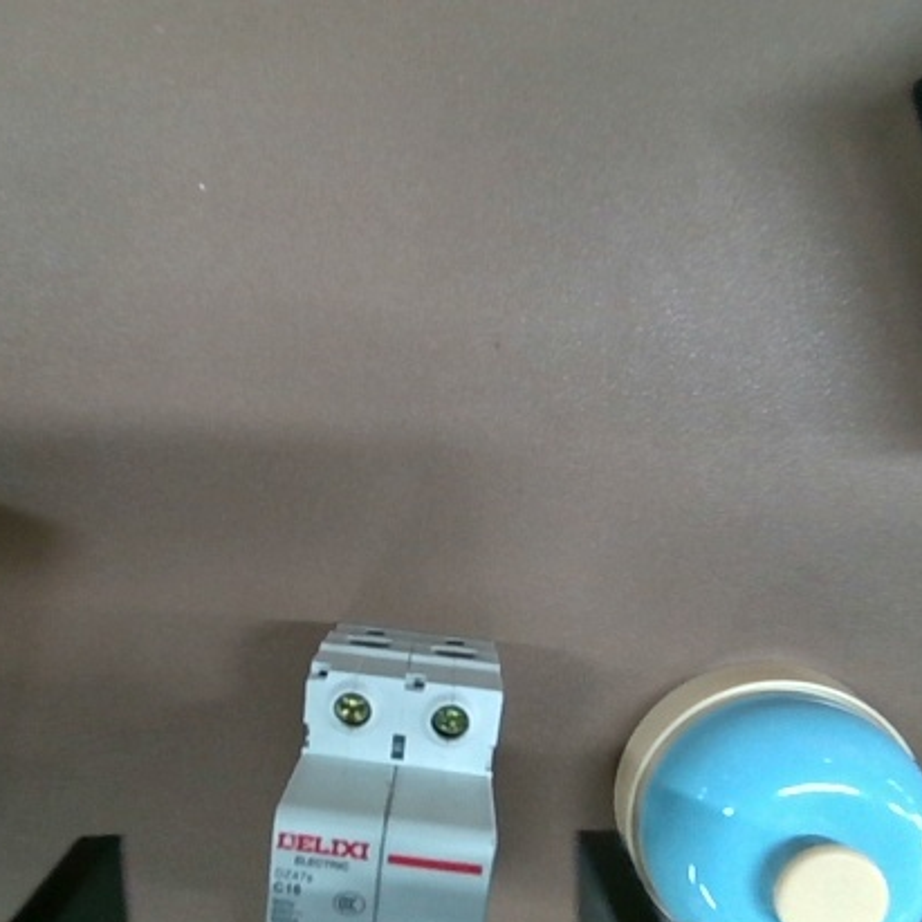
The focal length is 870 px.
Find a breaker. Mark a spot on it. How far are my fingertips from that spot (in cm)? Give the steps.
Where the fingertips would meet: at (349, 857), depth ≈ 16.4 cm
Breaker: at (384, 831), depth ≈ 13.9 cm
Ahead = object depth - fingertip depth = 13.9 - 16.4 = -2.5 cm
Right of the fingertips ≈ 0.7 cm
Down from the fingertips ≈ -1.3 cm
Distance = √(ahead² + right² + down²) = √((-2.5)² + 0.7² + (-1.3)²) = 2.9 cm
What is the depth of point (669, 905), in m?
0.175
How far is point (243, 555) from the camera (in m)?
0.197
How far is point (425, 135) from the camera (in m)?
0.181
